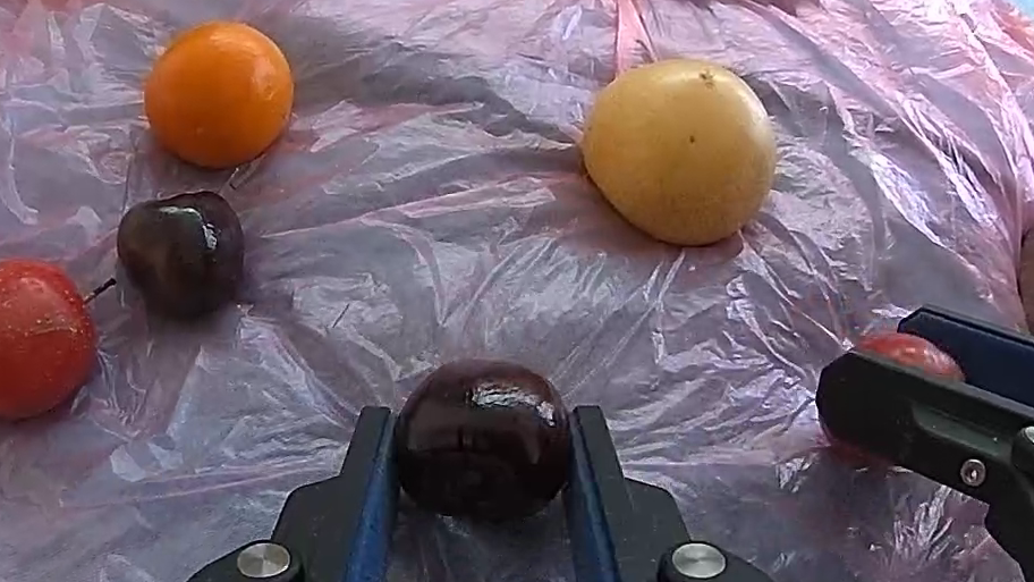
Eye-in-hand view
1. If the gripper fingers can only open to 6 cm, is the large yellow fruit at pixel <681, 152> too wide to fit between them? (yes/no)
no
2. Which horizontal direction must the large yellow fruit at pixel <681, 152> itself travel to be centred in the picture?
left
